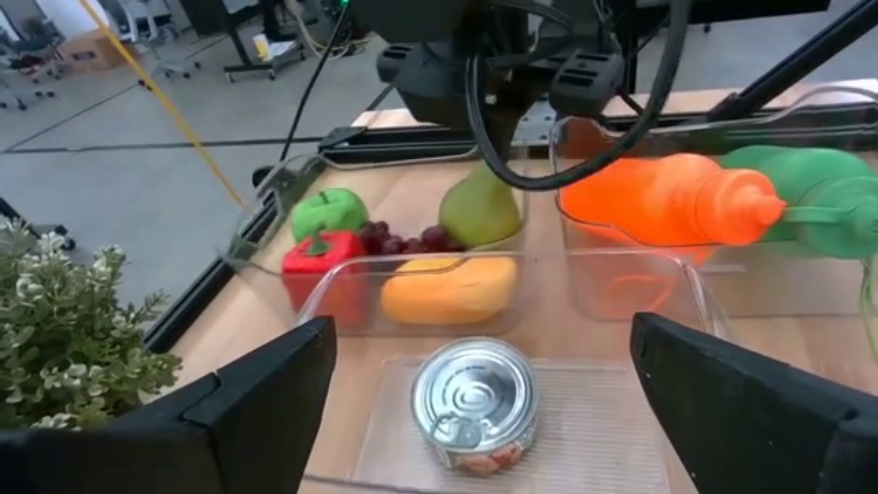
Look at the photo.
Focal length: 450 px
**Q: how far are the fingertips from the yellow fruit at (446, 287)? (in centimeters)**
24.7 centimeters

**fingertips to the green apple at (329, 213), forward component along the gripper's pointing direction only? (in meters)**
0.309 meters

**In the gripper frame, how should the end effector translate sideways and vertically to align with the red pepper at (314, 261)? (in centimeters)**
11.8 centimeters left / 7.9 centimeters down

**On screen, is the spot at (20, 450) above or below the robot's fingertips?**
below

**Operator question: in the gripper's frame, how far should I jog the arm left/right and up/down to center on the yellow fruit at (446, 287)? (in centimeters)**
0.8 centimeters left / 9.3 centimeters down

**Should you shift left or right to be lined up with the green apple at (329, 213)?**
left

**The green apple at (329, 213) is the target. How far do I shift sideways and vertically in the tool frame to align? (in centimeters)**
11.8 centimeters left / 5.4 centimeters down

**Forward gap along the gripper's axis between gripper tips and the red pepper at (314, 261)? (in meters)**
0.249 meters

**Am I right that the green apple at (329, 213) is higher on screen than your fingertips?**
yes

